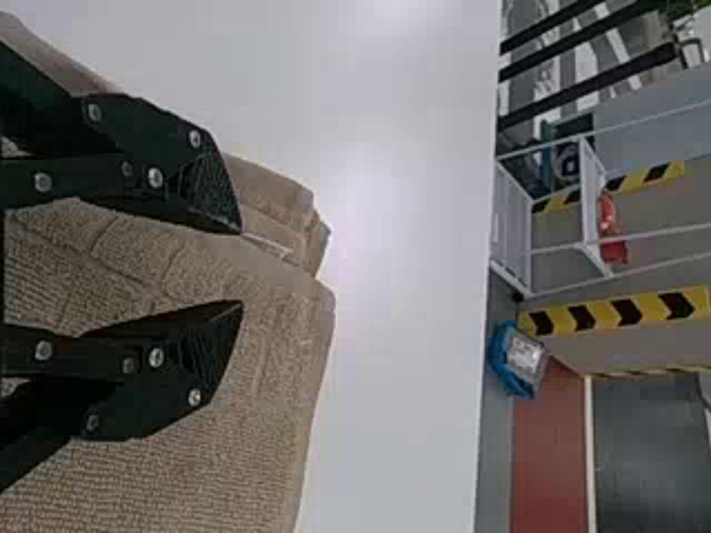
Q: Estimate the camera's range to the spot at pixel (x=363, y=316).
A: Approx. 13.7 inches
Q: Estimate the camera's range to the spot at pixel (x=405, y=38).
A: Approx. 18.4 inches
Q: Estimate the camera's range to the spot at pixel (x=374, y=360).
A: Approx. 13.6 inches
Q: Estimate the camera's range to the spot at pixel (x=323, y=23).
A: Approx. 15.1 inches
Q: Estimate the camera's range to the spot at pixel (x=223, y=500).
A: Approx. 9.6 inches
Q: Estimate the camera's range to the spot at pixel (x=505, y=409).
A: Approx. 80.5 inches
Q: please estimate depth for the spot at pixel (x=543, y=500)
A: Approx. 83.6 inches
